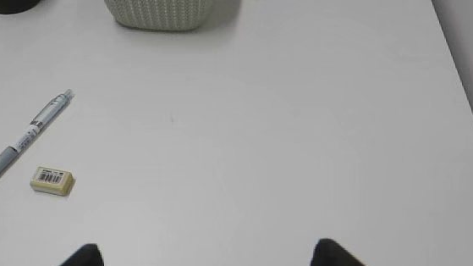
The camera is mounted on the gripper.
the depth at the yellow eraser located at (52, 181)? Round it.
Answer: roughly 15 inches
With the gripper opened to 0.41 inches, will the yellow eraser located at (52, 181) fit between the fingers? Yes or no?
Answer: no
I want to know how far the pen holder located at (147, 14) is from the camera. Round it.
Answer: roughly 19 inches
